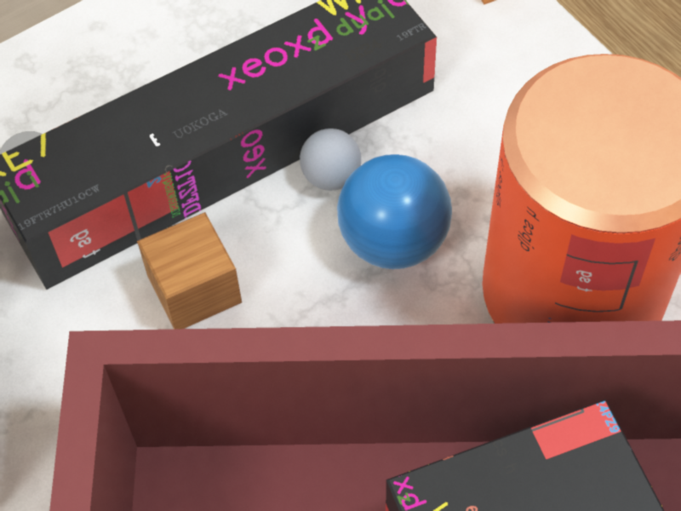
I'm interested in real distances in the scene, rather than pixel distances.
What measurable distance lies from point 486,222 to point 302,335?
0.138 metres

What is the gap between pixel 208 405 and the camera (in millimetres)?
474

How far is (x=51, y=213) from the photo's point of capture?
20.43 inches

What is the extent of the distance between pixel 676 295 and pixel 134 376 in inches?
8.86

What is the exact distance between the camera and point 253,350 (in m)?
0.446

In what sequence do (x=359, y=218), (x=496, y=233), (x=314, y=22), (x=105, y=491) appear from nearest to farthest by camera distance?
(x=105, y=491)
(x=496, y=233)
(x=359, y=218)
(x=314, y=22)

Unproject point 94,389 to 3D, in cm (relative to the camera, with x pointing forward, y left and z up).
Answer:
(44.0, 8.2, -4.4)

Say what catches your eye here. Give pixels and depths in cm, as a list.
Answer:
- ball (394, 211): 51.1 cm
- box (209, 129): 53.8 cm

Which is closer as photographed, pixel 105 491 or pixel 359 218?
pixel 105 491

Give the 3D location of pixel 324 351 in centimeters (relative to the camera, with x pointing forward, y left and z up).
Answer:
(44.5, 0.5, -3.2)

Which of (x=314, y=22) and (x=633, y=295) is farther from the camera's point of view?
(x=314, y=22)

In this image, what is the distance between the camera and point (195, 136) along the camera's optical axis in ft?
1.759

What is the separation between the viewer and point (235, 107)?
1.782 feet

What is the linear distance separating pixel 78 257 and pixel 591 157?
8.55 inches

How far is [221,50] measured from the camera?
0.559 metres

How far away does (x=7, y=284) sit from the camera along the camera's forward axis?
0.548 meters

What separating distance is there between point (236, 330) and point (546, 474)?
4.48 inches

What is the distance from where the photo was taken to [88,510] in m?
0.418
